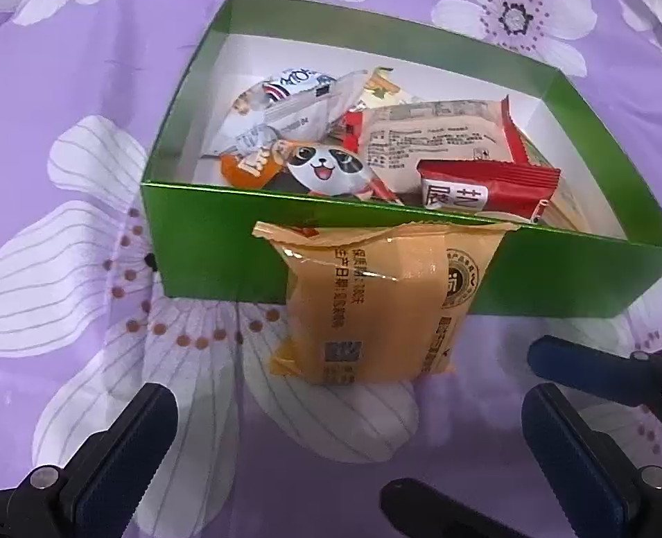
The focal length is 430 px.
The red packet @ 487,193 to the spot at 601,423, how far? 0.140 m
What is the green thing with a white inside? It is an open box with small packets in it.
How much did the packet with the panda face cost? The photo doesn't show its price, so I can't tell.
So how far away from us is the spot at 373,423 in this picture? 0.170 m
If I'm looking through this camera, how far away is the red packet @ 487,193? 0.170 m
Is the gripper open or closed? The gripper is open.
